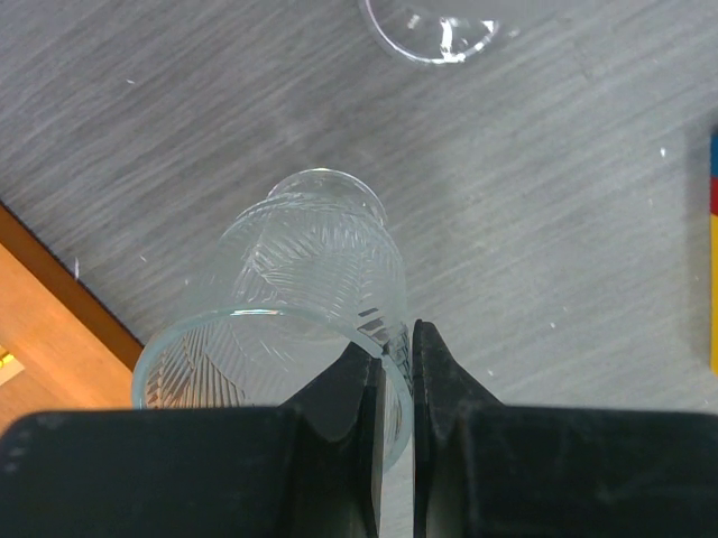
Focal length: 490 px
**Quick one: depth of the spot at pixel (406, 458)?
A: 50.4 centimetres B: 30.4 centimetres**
B

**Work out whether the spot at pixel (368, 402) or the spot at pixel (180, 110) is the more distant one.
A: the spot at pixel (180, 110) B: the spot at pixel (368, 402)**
A

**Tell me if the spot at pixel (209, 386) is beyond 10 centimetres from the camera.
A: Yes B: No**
A

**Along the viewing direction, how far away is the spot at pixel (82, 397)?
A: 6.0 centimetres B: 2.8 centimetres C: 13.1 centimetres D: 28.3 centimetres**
D

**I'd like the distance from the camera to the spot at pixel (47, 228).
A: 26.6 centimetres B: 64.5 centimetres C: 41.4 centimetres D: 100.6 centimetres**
A

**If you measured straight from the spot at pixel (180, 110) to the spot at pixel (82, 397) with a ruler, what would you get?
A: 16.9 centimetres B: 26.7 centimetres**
A

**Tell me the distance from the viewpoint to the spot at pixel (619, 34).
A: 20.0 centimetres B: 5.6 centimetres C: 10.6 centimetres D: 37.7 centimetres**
A

